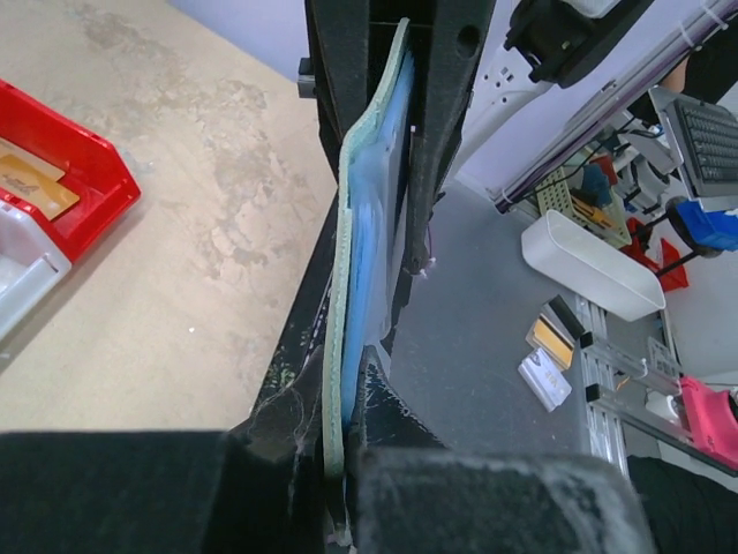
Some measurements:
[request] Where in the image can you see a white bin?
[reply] column 23, row 271
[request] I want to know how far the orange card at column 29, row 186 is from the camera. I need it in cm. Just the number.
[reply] 48.4
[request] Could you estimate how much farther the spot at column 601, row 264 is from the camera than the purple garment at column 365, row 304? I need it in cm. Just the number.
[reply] Not found
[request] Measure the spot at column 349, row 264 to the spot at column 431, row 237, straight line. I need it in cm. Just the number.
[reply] 71.3
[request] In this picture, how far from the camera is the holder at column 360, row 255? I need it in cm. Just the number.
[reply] 10.0
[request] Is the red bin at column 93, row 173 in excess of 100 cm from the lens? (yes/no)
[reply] No
